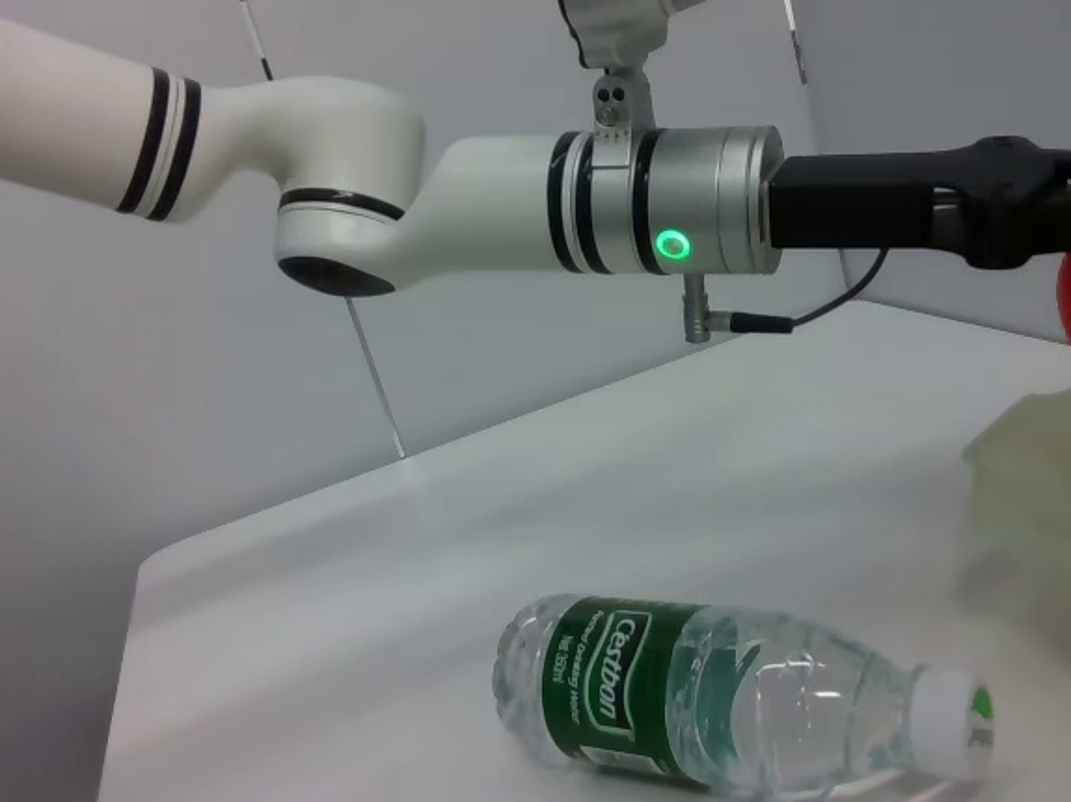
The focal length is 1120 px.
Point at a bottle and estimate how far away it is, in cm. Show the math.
Location: (721, 698)
Opposite edges: (492, 678), (991, 723)
Size in pixels = √((991 - 492)² + (723 - 678)²) = 501 px
Actual size ≈ 18.1 cm
Depth = focal length · actual size / size in pixels = 1120 · 18.1 / 501 = 40.5 cm
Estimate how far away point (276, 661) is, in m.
0.597
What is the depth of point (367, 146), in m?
0.487
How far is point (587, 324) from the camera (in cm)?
91.0
